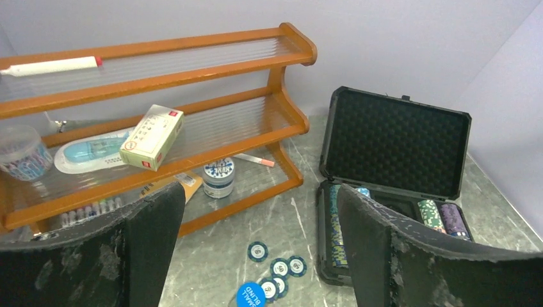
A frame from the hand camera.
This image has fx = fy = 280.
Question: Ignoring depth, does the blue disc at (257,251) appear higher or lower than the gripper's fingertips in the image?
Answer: In the image, the blue disc at (257,251) appears lower than the gripper's fingertips.

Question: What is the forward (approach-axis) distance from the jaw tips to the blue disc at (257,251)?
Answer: I'd say 112 mm.

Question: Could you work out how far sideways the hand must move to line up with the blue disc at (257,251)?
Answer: Approximately 22 mm left.

